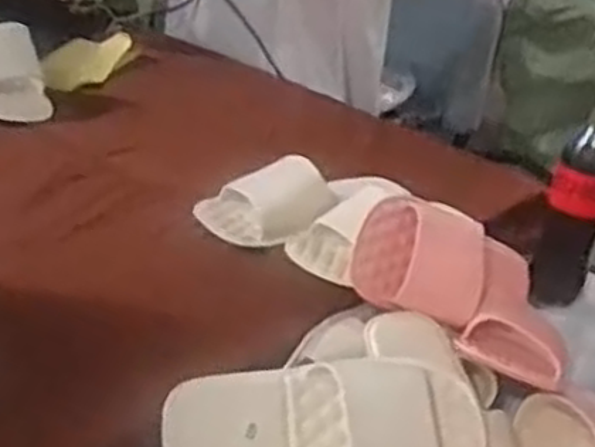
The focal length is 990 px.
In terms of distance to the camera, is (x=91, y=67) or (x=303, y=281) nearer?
(x=303, y=281)

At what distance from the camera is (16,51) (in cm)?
113.2

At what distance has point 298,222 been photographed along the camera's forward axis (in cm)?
91.5

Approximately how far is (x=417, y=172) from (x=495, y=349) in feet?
1.261

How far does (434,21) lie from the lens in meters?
1.909

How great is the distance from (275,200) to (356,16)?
52.2cm

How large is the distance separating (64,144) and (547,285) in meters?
0.552

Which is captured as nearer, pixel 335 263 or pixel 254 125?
pixel 335 263

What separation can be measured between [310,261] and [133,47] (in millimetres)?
556

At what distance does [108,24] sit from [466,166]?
52.4cm

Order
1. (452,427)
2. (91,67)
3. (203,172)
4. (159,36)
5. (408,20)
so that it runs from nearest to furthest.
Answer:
(452,427)
(203,172)
(91,67)
(159,36)
(408,20)

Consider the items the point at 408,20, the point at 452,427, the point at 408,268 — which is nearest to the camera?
the point at 452,427

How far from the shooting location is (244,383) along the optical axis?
2.376 ft

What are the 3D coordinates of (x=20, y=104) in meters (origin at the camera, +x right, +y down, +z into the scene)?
(-0.313, -0.135, 1.115)

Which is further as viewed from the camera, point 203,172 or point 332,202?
point 203,172

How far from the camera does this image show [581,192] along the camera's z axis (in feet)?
3.513

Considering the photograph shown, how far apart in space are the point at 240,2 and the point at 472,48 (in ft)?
2.413

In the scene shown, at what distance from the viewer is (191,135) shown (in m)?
1.139

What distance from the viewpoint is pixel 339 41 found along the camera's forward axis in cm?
137.5

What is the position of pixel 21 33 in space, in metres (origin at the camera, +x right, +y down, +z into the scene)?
(-0.321, -0.221, 1.156)

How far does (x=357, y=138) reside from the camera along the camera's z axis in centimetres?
120.7

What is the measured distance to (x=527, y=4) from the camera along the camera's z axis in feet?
9.107

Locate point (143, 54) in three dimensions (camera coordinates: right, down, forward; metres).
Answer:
(-0.204, -0.223, 1.322)
